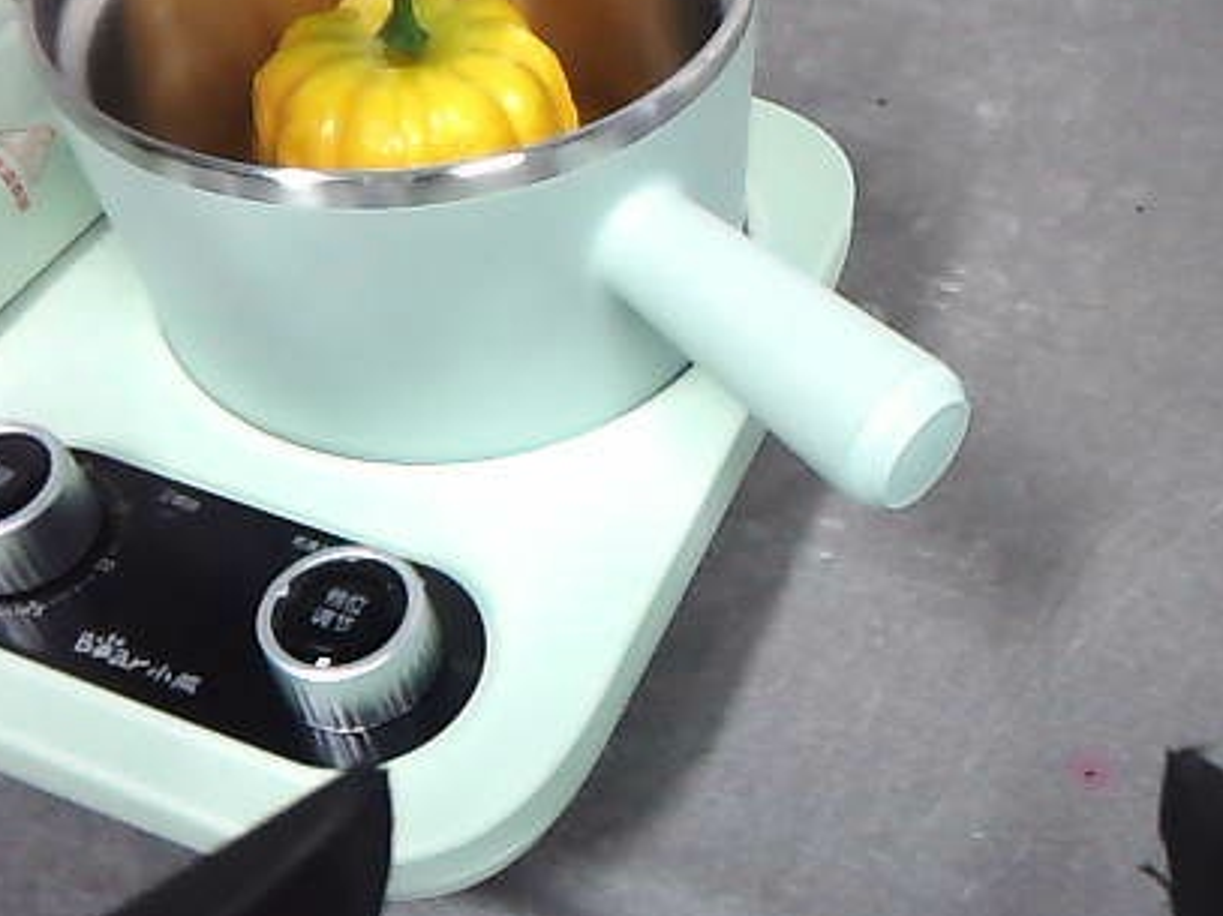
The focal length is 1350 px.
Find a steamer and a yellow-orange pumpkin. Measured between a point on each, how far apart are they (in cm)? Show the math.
Steamer: at (434, 271), depth: about 27.5 cm
Yellow-orange pumpkin: at (413, 76), depth: about 33.0 cm
Difference across the image: about 5.9 cm
Depth difference = 33.0 - 27.5 = 5.5 cm
Distance = sqrt(difference across the image^2 + depth difference^2) = sqrt(5.9^2 + 5.5^2) = 8.1 cm
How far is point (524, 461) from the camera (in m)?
0.323
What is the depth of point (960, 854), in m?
0.324
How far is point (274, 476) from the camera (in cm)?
31.8
